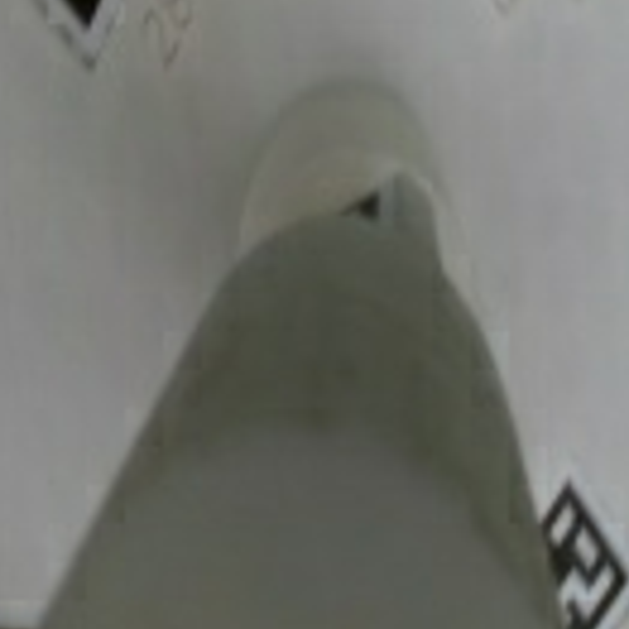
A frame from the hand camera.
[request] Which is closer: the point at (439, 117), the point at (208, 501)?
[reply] the point at (208, 501)
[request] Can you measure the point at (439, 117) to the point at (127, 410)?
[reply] 0.070 meters
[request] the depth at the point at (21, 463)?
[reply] 0.157 meters
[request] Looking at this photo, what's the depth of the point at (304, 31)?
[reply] 0.139 meters
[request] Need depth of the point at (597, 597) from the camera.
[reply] 0.164 meters
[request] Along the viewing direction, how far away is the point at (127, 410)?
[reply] 0.155 meters
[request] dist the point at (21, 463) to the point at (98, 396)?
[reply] 0.018 meters
